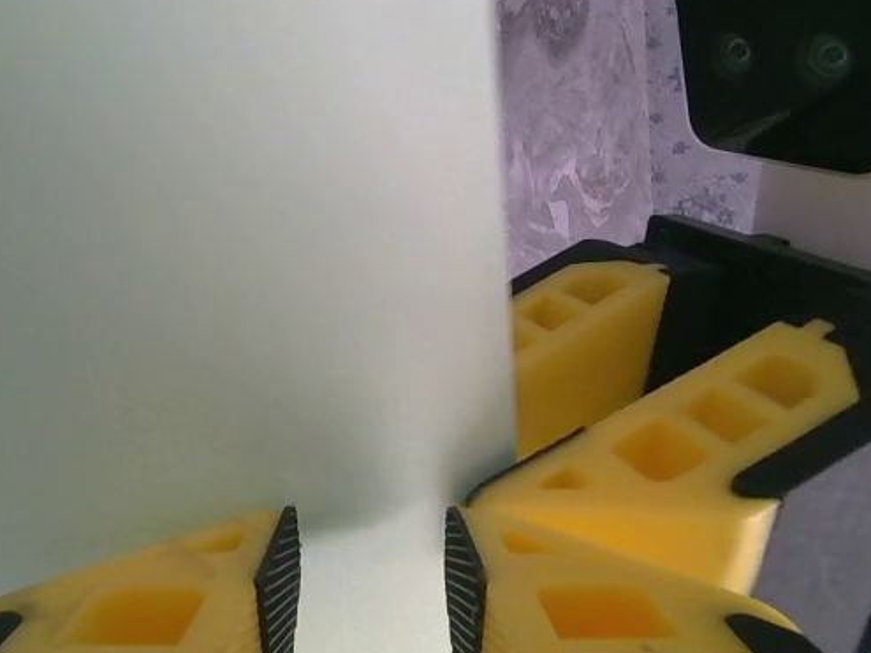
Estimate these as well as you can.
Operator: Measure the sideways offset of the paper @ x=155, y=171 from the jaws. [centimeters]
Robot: From here, 2.6 cm left.
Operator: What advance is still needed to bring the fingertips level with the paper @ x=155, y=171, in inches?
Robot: About 0.5 in along the axis.
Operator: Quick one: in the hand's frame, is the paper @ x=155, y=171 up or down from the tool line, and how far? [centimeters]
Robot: Move the gripper 4.8 cm up.
